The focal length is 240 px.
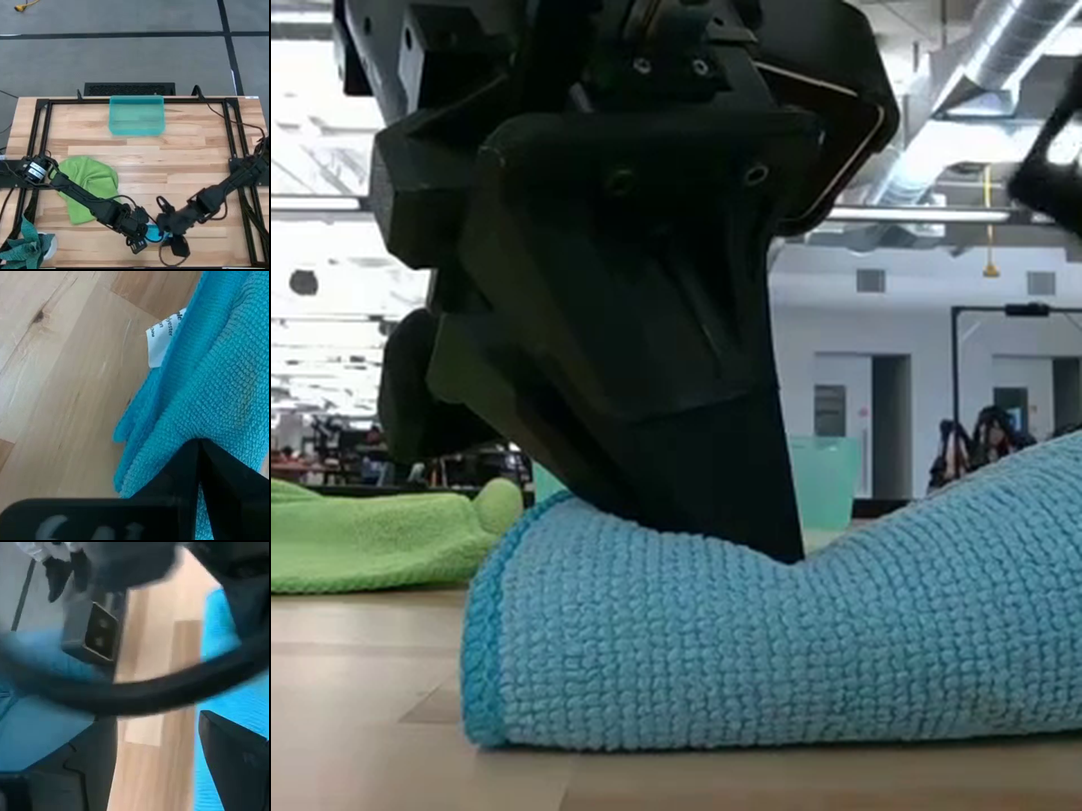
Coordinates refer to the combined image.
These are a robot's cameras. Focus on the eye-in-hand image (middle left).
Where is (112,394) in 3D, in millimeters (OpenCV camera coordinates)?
(-12, -6, 143)

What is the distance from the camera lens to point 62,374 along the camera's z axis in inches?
5.43

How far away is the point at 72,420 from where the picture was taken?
140 millimetres

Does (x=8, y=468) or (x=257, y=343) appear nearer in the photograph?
(x=257, y=343)

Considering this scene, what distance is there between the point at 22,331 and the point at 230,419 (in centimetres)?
11.3

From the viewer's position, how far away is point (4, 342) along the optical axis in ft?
0.43

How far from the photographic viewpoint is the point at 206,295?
0.12 meters

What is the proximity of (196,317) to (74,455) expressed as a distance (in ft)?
0.33

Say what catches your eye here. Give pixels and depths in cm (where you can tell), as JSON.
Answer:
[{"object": "towel", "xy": [246, 383], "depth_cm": 10.6}, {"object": "white label", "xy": [161, 334]}]

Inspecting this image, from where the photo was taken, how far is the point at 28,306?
0.13m

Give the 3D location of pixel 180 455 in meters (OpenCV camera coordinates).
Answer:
(0.017, 0.018, 0.085)

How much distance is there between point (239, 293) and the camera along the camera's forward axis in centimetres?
11.5

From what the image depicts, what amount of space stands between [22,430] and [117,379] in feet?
0.18

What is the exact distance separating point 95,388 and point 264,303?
0.321 ft

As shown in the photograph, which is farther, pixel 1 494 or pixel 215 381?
pixel 1 494

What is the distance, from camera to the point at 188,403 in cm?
10.7

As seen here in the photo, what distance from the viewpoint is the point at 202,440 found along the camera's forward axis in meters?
0.10

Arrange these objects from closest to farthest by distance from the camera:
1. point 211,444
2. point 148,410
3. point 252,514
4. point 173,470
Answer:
1. point 252,514
2. point 173,470
3. point 211,444
4. point 148,410
